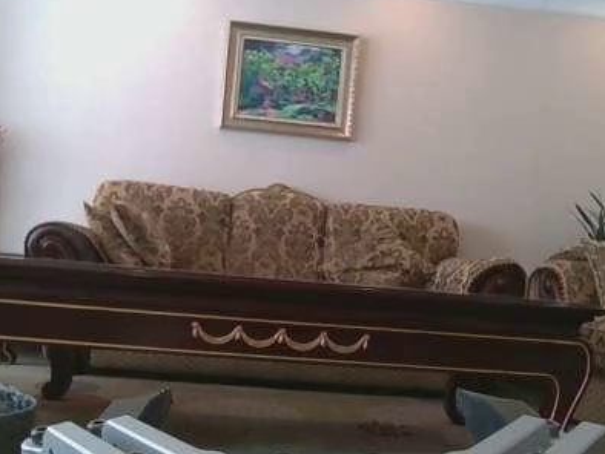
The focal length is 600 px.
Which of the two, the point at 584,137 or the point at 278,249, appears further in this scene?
the point at 584,137

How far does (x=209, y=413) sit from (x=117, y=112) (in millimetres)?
2092

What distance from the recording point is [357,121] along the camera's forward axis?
3.667 meters

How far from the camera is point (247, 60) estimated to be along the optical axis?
362.1 centimetres

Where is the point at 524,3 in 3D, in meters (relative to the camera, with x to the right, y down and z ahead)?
(1.374, -1.383, 3.832)

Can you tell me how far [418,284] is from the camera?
301.5cm

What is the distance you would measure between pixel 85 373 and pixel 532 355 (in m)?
1.858

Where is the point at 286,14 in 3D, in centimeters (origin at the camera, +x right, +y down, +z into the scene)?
(-10.0, -126.9, 366.9)

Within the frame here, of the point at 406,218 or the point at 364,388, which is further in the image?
the point at 406,218

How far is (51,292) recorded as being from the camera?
4.762 ft

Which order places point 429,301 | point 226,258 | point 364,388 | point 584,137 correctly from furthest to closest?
point 584,137 > point 226,258 > point 364,388 > point 429,301

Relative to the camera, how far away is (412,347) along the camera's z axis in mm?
1538

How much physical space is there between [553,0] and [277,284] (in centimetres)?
326.9

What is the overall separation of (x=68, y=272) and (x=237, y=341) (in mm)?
445

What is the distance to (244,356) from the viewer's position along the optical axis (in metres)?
1.493

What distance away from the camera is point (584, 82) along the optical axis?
3.841 meters

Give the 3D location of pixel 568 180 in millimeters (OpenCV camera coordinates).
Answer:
(1645, -285, 3769)

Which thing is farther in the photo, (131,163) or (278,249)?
(131,163)

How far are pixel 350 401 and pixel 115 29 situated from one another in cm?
252.1

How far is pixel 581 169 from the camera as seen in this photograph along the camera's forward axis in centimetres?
378.4

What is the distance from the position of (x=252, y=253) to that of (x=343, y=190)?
0.738m

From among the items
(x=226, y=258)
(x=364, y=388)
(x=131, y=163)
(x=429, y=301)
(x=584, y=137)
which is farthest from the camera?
(x=584, y=137)

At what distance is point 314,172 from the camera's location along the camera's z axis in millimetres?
3619
